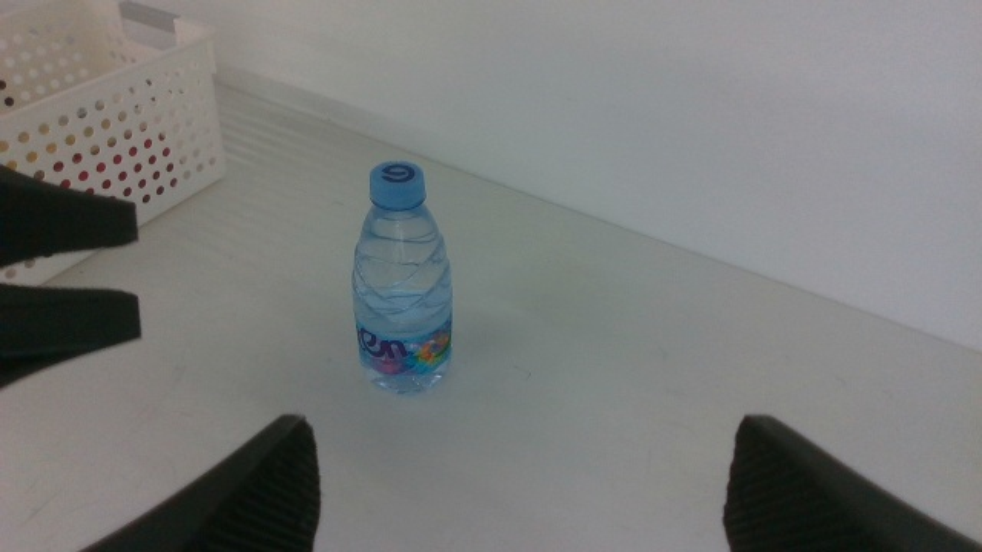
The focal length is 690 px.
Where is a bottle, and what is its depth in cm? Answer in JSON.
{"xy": [404, 284], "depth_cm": 42.0}
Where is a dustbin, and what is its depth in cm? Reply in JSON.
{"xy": [109, 92], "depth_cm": 54.2}
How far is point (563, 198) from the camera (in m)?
0.671
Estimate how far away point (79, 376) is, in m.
0.496
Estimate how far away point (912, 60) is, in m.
0.457
